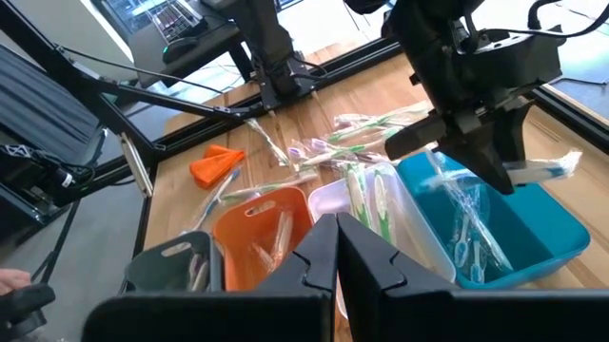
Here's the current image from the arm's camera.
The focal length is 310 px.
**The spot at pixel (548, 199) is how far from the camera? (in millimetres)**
324 mm or so.

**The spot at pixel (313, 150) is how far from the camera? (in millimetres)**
576 mm or so.

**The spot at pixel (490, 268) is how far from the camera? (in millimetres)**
345 mm or so.

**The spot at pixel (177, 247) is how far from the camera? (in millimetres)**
454 mm or so.

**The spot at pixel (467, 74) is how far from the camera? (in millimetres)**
266 mm or so.

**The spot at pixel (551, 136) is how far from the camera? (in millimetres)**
437 mm or so.

